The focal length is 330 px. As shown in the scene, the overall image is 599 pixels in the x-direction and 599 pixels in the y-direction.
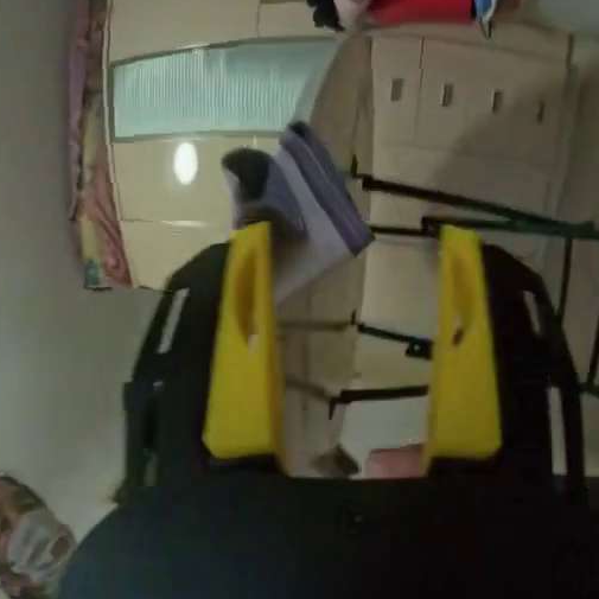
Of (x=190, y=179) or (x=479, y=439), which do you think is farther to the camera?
(x=190, y=179)

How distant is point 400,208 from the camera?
1.259 m

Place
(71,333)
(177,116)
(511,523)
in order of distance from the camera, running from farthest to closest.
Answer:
1. (71,333)
2. (177,116)
3. (511,523)

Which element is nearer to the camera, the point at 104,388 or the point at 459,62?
the point at 459,62

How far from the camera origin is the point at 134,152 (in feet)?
4.863

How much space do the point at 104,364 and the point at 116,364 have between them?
14.8 cm

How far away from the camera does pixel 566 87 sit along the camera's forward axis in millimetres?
756

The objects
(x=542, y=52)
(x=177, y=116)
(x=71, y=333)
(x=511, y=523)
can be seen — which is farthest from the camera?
(x=71, y=333)

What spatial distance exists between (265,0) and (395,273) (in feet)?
4.226

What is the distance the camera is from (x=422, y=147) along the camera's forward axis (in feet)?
3.544

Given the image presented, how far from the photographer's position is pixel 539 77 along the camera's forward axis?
2.558 feet

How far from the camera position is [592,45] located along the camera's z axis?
1.918ft

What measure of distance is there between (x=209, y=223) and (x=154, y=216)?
338 millimetres

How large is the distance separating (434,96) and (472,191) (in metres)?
0.391

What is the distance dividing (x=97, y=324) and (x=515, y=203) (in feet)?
9.224

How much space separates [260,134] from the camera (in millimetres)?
1276

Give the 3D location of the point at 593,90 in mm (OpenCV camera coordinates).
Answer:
(936, -681, 653)

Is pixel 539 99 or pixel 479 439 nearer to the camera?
pixel 479 439

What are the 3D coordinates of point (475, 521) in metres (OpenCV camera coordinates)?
(0.026, 0.037, 0.042)

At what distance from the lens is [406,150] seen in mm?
1106

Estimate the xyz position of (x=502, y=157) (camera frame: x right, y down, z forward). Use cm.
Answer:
(73.4, -52.4, 99.2)

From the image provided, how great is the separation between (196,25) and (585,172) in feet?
5.329

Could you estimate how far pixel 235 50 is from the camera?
1.100 m
